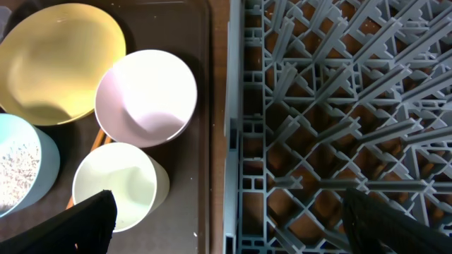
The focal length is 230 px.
Input: Camera's-eye view: which sideways move, right or left, would carry the gripper clear of the rice at 19,154?
A: right B: left
Output: A: right
Input: Measuring x from the photo's centre, increasing to the left, is the rice at 19,154's horizontal error positive or negative?
A: positive B: negative
Output: A: positive
